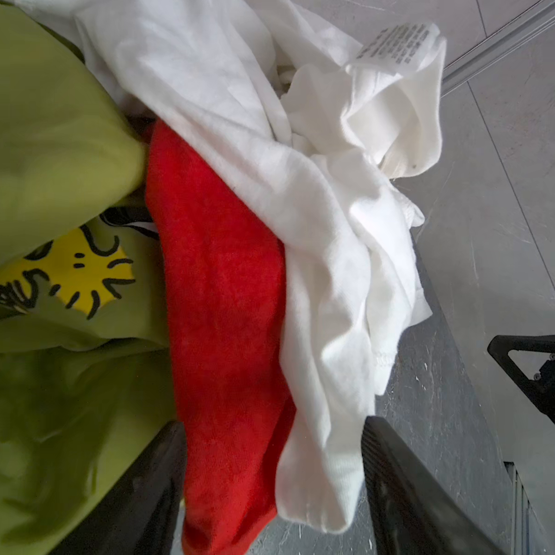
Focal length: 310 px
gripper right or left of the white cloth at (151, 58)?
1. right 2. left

1

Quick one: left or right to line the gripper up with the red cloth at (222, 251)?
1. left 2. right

1

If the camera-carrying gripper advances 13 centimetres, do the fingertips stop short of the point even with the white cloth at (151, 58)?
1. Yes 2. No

2

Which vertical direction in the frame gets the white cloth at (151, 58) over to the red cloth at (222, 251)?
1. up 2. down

2

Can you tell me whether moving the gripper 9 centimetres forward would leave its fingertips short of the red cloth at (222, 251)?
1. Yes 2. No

2

